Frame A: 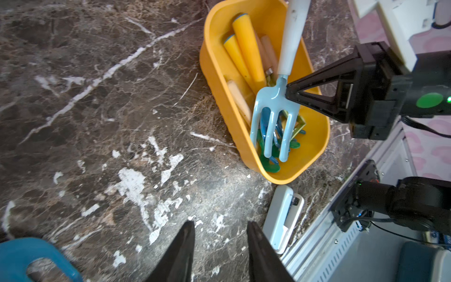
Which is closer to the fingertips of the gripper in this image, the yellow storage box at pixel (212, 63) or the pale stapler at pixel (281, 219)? yellow storage box
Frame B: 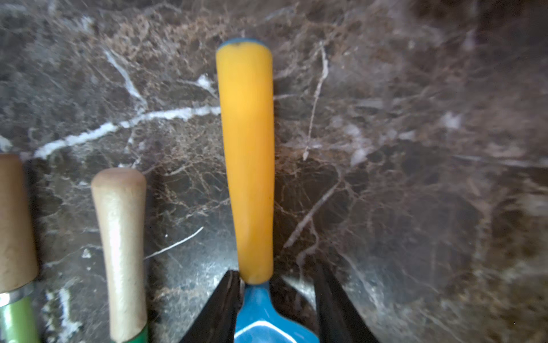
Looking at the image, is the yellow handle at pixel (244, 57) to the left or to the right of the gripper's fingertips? left
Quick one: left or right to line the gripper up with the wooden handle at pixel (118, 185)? left
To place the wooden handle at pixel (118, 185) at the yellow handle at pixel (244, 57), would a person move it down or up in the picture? up
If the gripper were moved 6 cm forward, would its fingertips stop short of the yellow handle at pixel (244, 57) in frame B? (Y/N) N
